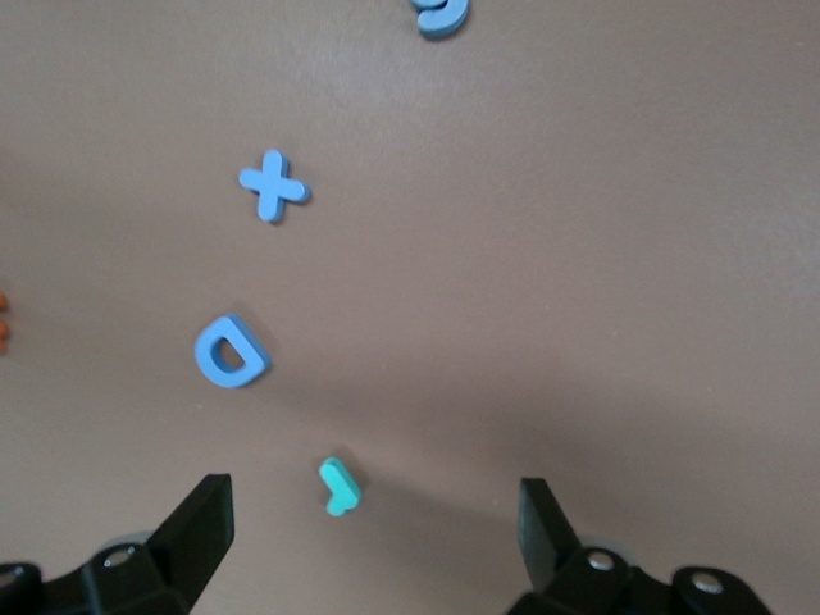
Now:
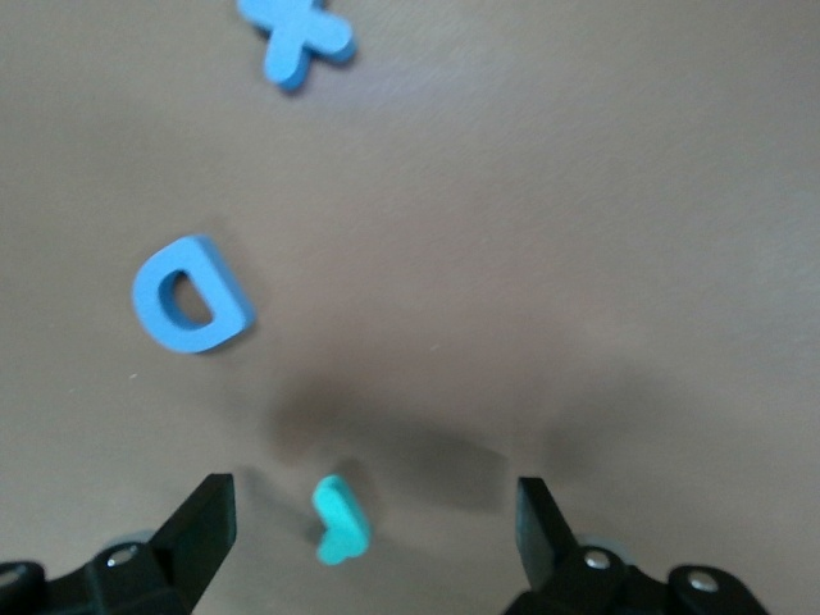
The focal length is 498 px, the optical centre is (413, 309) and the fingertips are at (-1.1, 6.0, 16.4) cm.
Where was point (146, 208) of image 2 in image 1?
[196, 300]
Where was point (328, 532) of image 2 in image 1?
[332, 494]
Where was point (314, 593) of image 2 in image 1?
[328, 537]
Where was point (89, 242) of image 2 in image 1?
[164, 325]
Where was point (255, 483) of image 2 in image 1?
[282, 465]
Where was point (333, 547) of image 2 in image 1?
[336, 504]
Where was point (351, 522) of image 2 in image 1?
[347, 487]
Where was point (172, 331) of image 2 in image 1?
[220, 374]
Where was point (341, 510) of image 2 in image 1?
[339, 480]
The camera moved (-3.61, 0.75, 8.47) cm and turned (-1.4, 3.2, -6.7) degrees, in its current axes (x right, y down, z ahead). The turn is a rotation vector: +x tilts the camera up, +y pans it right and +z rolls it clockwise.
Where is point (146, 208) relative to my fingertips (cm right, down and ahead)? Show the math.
Same point in image 1: (196, 300)
Lens distortion: small
Without the rotation = (196, 300) rotated by (1.4, -3.2, 6.7) degrees = (165, 260)
Parallax in y = 260 - 208 = 52 px
Pixels from centre = 260 - 309 = -49 px
Depth = (focal length * move down - pixels from centre * move ahead) / parallax = (498 * 0.75 - (-49) * 8.47) / 52 = (373.5 - (-415.03)) / 52 = 788.53 / 52 = 15.2 cm
Right of the camera = (x - centre x) * depth / focal length = (146 - 413) * 15.2 / 498 = -8.1 cm
Down from the camera = (y - centre y) * depth / focal length = (208 - 309) * 15.2 / 498 = -3.1 cm
Offset = (right, down, depth) - fingertips = (-8.1, -3.1, 15.2) - (-1.1, 6.0, 16.4) = (-7.0, -9.1, -1.2) cm
Between the fingers? no
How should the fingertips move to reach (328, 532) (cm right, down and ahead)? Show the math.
Same point in image 1: (332, 494)
Lens distortion: small
Without the rotation = (332, 494) rotated by (1.4, -3.2, 6.7) degrees = (284, 470)
Parallax in y = 470 - 532 = -62 px
Pixels from centre = 470 - 309 = 161 px
Depth = (focal length * move down - pixels from centre * move ahead) / parallax = (498 * 0.75 - 161 * 8.47) / (-62) = (373.5 - 1363.67) / (-62) = -990.17 / (-62) = 16.0 cm
Right of the camera = (x - centre x) * depth / focal length = (328 - 413) * 16.0 / 498 = -2.7 cm
Down from the camera = (y - centre y) * depth / focal length = (532 - 309) * 16.0 / 498 = 7.2 cm
Offset = (right, down, depth) - fingertips = (-2.7, 7.2, 16.0) - (-1.1, 6.0, 16.4) = (-1.6, 1.2, -0.4) cm
Between the fingers? maybe
